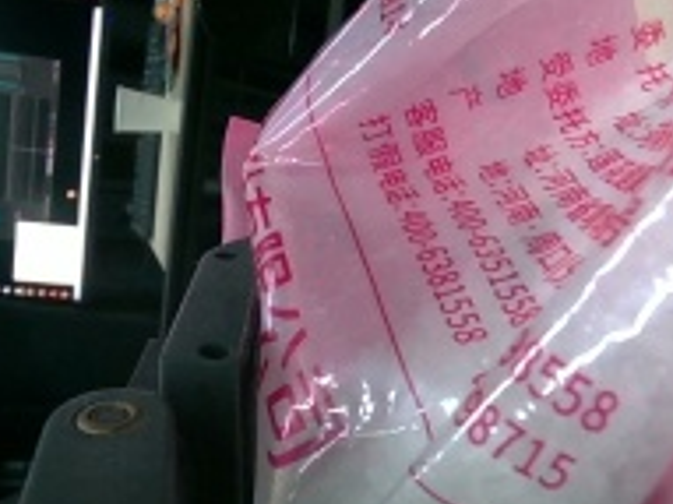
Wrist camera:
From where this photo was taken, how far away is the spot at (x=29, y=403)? 5.8 feet
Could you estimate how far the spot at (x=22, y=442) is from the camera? 5.8 feet
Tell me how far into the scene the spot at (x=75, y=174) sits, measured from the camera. 5.3 feet
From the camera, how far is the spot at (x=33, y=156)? 5.2 feet
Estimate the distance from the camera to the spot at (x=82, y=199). 5.4 feet
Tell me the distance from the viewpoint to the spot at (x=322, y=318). 0.3 feet
